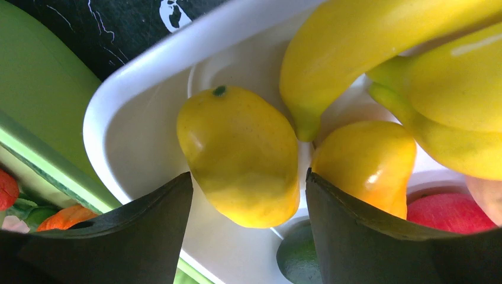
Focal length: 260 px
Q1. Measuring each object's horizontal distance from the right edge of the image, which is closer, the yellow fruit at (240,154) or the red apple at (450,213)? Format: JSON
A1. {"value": "the red apple"}

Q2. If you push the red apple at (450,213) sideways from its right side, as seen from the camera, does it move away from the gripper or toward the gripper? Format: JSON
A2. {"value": "toward the gripper"}

